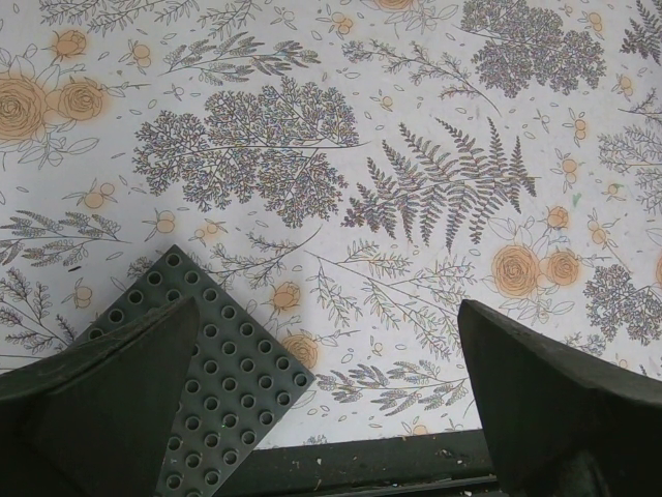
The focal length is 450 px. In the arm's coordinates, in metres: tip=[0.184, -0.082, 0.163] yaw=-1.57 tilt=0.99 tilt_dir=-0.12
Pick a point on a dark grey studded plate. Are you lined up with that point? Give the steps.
Dark grey studded plate: at (247, 380)
Spot straight below the gripper: (287, 304)
Offset right in the picture ~ -0.025 m
Offset up in the picture ~ -0.048 m
Picture right, in the arm's axes = (cos(yaw), sin(yaw)) = (cos(-1.57), sin(-1.57)) = (0.001, -1.000)
Picture up, in the arm's axes = (-sin(yaw), cos(yaw)) = (1.000, 0.001)
Move = offset right * picture right + offset up * picture up = -0.025 * (0.001, -1.000) + (-0.048) * (1.000, 0.001) = (-0.048, 0.025) m
New position = tip + move = (0.184, -0.082) + (-0.048, 0.025) = (0.136, -0.057) m
Distance to move = sqrt((-0.048)**2 + 0.025**2) = 0.054 m
Lined up (within 0.02 m)? 0.054 >= 0.02, so no
